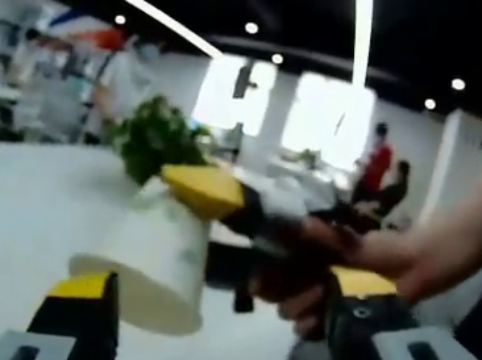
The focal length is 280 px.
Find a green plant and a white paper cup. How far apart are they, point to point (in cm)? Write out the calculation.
Green plant: pixel (152, 139), depth ≈ 79.3 cm
White paper cup: pixel (154, 246), depth ≈ 13.0 cm
Gap across the image ≈ 17.8 cm
Depth gap = 79.3 - 13.0 = 66.3 cm
Distance = √(gap across the image² + depth gap²) = √(17.8² + 66.3²) = 68.6 cm
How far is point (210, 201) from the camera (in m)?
0.155
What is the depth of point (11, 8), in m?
3.264
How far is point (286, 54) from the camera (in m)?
4.849
